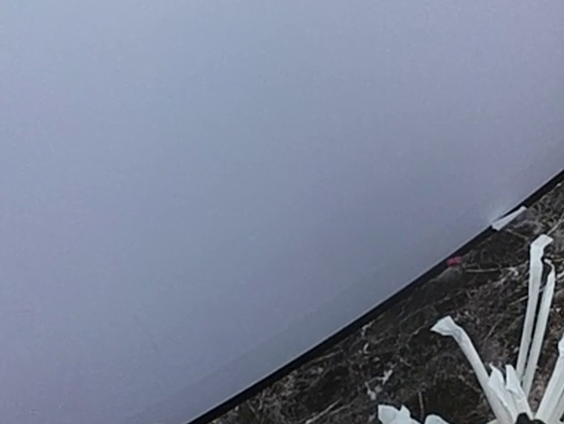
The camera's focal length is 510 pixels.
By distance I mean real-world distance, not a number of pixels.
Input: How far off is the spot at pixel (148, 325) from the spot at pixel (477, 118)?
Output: 19.1 in
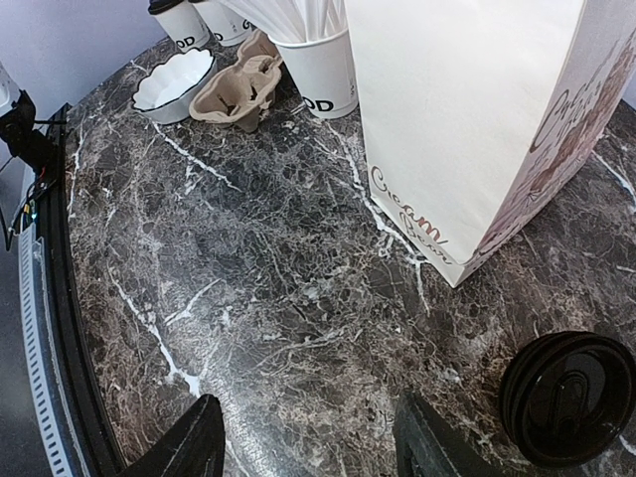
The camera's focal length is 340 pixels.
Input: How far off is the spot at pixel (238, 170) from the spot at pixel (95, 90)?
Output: 20.3 in
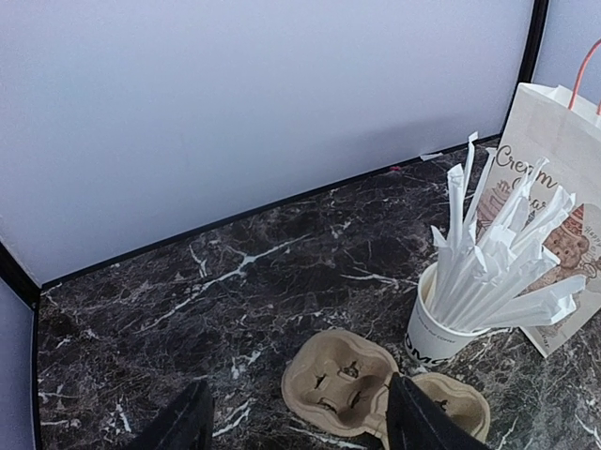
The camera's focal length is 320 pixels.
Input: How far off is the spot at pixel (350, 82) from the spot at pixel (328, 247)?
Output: 10.5 in
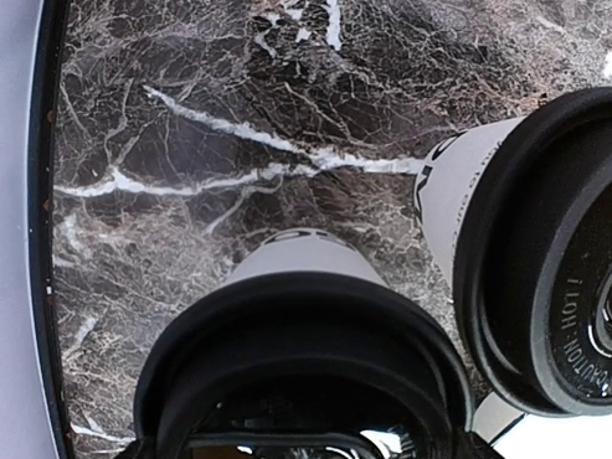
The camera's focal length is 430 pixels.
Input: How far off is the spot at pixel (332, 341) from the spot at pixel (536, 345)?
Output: 1.7 in
